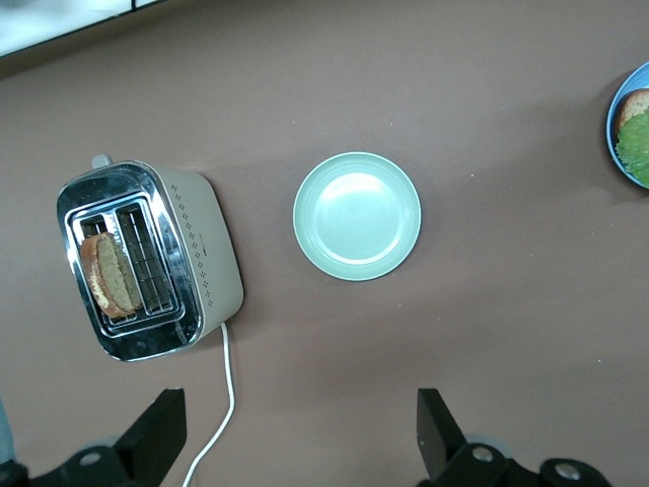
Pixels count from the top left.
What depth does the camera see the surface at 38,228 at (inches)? 27.5 inches from the camera.
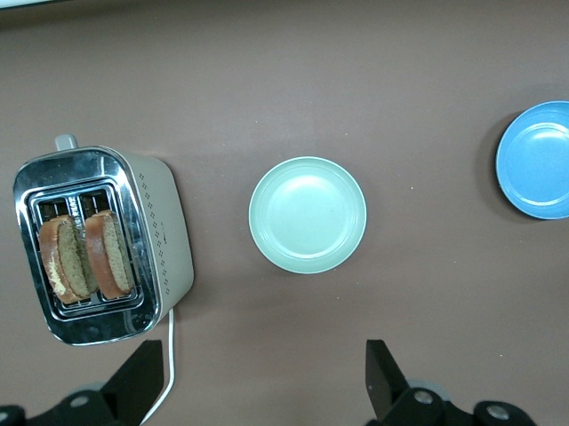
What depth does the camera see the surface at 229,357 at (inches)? 24.7 inches from the camera.
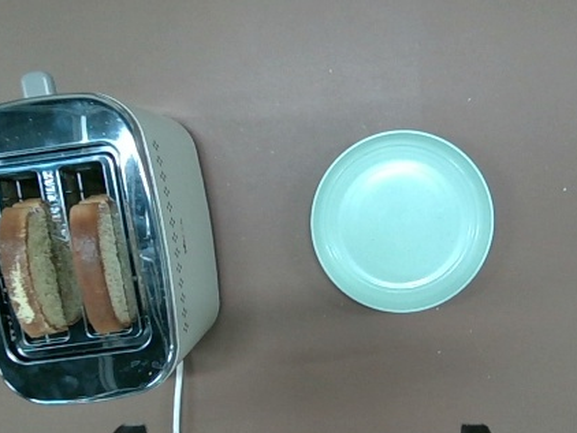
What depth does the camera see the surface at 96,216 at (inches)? 15.7 inches from the camera.
